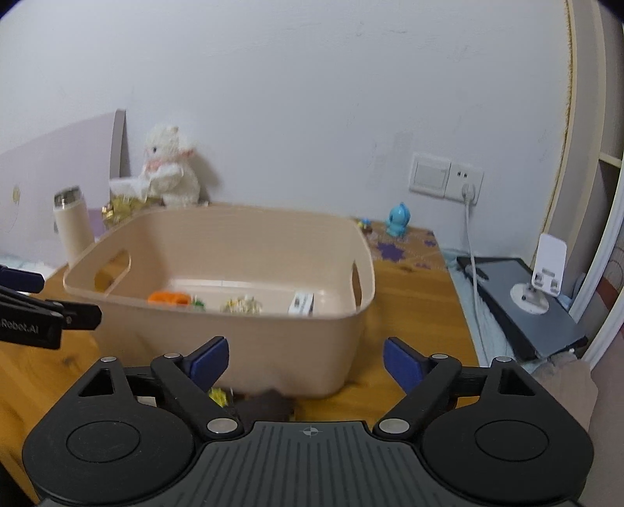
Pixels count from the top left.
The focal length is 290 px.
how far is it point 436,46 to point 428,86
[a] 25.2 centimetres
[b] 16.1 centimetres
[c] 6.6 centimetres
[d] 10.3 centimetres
[d]
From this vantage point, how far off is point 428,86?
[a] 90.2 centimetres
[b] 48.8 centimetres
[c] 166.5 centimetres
[b]
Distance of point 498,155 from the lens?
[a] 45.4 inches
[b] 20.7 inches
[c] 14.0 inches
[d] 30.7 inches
[b]
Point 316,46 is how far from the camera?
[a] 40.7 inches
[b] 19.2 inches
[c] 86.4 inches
[b]
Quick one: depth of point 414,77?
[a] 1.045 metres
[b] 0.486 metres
[b]
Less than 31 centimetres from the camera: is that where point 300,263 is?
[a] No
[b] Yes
[a]
